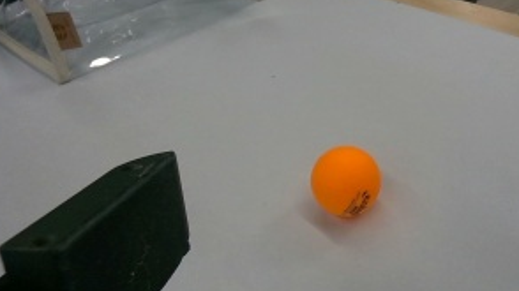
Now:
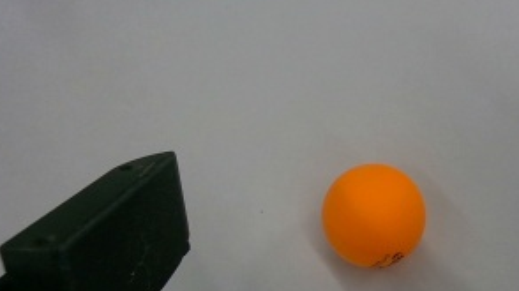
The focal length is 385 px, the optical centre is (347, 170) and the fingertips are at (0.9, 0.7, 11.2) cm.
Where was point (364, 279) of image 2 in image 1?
[347, 230]
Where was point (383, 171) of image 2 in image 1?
[349, 147]
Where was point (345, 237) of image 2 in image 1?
[327, 186]
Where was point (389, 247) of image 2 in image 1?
[358, 188]
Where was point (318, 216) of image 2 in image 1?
[307, 184]
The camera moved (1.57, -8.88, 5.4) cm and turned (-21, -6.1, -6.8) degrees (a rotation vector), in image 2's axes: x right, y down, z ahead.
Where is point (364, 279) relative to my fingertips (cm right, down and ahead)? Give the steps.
Same point in image 1: (347, 230)
Lens distortion: small
With the camera's turn undone = (347, 230) rotated by (21, 6.1, 6.8) degrees = (390, 89)
Shift in y = 89 - 279 = -190 px
Pixels from centre = 89 - 170 = -81 px
Depth = (focal length * move down - pixels from centre * move ahead) / shift = (385 * (-8.88) - (-81) * 5.4) / (-190) = (-3418.8 - (-437.4)) / (-190) = -2981.4 / (-190) = 15.7 cm
Right of the camera = (x - centre x) * depth / focal length = (364 - 347) * 15.7 / 385 = 0.7 cm
Down from the camera = (y - centre y) * depth / focal length = (279 - 170) * 15.7 / 385 = 4.4 cm
From the fingertips = (right, down, depth) - fingertips = (0.7, 4.4, 15.7) - (0.9, 0.7, 11.2) = (-0.2, 3.7, 4.5) cm
Between the fingers? no
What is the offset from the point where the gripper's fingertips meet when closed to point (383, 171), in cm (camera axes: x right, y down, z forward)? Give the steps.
Same point in image 1: (349, 147)
Lens distortion: small
With the camera's turn undone = (349, 147) rotated by (21, 6.1, 6.8) degrees = (405, -2)
Shift in y = -2 - 171 = -173 px
Pixels from centre = -2 - 170 = -172 px
Depth = (focal length * move down - pixels from centre * move ahead) / shift = (385 * (-8.88) - (-172) * 5.4) / (-173) = (-3418.8 - (-928.8)) / (-173) = -2490 / (-173) = 14.4 cm
Right of the camera = (x - centre x) * depth / focal length = (383 - 347) * 14.4 / 385 = 1.3 cm
Down from the camera = (y - centre y) * depth / focal length = (171 - 170) * 14.4 / 385 = 0.0 cm
From the fingertips = (right, down, depth) - fingertips = (1.3, 0.0, 14.4) - (0.9, 0.7, 11.2) = (0.4, -0.7, 3.2) cm
Between the fingers? no
